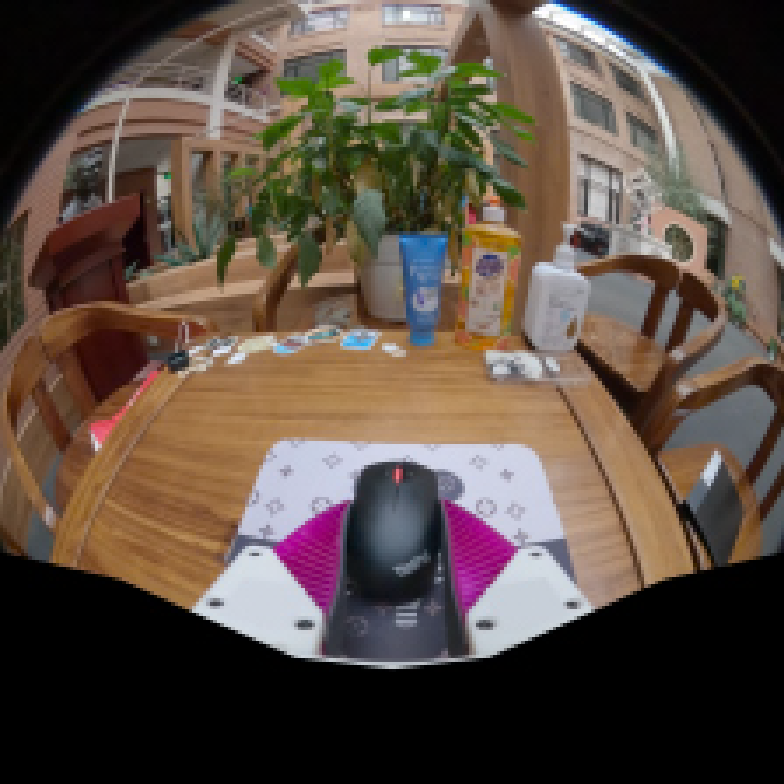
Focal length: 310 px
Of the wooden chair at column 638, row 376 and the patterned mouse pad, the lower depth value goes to the patterned mouse pad.
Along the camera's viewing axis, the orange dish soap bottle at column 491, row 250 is 35 cm out.
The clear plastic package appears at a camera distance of 38 cm.
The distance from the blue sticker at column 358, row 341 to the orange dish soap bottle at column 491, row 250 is 23 cm.
